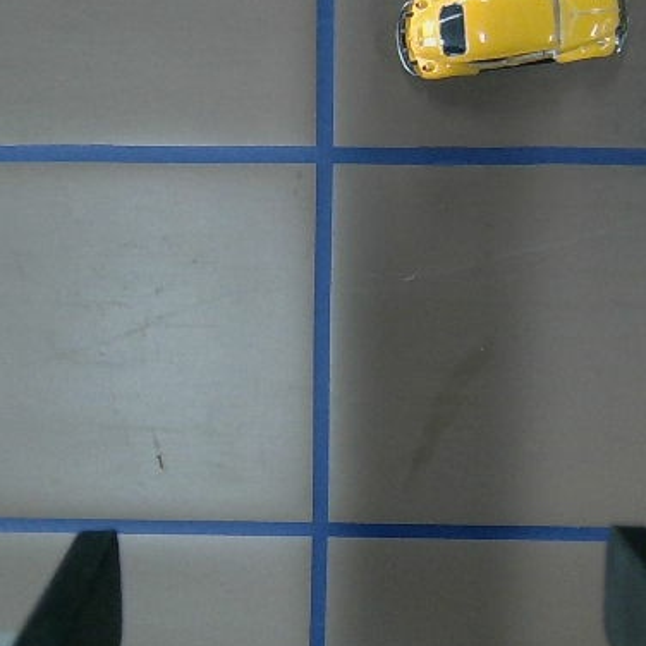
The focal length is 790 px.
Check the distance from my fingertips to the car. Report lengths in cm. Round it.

The car is 34 cm away.

